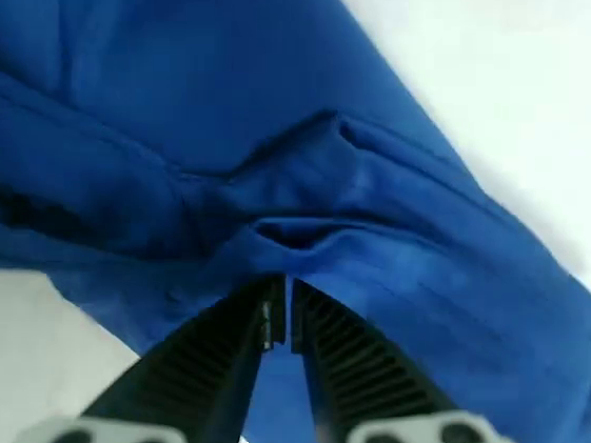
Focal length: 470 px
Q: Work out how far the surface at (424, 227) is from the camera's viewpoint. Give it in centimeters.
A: 13.4 centimeters
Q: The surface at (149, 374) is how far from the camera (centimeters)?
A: 9.2 centimeters
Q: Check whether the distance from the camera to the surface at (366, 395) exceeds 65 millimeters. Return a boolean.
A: true
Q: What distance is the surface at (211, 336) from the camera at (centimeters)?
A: 10.5 centimeters
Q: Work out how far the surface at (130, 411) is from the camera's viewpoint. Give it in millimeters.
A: 82 millimeters
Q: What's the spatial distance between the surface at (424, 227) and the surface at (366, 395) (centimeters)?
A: 6.1 centimeters
